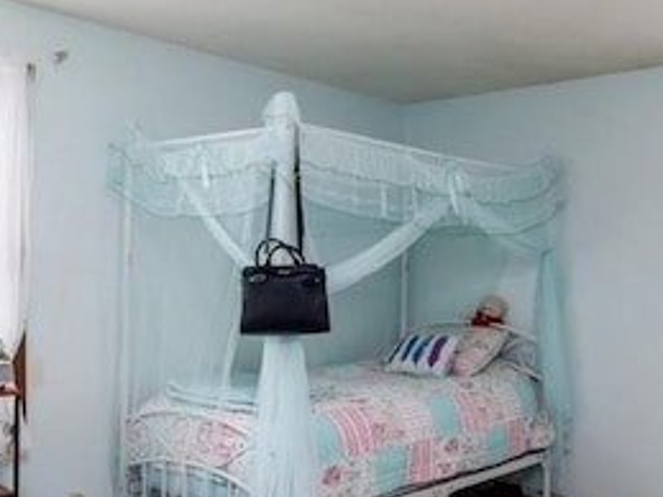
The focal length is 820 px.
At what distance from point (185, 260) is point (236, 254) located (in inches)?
29.9

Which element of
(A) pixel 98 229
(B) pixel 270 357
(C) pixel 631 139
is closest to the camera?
(B) pixel 270 357

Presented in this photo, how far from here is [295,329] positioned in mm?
3103

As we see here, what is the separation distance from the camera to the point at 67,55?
152 inches

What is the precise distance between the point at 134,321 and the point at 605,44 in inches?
106

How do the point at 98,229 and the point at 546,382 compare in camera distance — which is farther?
the point at 546,382

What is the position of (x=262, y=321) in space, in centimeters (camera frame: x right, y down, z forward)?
(-26, 28, 310)

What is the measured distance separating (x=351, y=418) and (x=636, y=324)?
197cm

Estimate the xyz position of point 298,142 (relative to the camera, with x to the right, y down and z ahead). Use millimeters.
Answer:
(-126, -407, 3235)

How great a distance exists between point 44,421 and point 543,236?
9.75 ft

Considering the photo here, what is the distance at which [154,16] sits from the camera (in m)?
3.82

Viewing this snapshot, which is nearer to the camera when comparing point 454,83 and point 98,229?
point 98,229

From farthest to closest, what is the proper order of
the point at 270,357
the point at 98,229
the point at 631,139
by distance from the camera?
the point at 631,139 > the point at 98,229 > the point at 270,357

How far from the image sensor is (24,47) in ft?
12.2

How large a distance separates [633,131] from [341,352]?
2138mm

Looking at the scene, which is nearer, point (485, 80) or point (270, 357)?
point (270, 357)

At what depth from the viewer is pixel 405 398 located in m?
3.88

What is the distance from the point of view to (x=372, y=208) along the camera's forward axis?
3693mm

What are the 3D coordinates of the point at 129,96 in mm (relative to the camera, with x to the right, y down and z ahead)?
(-984, -736, 4103)

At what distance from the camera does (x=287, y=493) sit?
10.2ft

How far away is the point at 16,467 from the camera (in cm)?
333

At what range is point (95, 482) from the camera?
12.7 feet

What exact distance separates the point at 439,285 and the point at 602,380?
125 cm
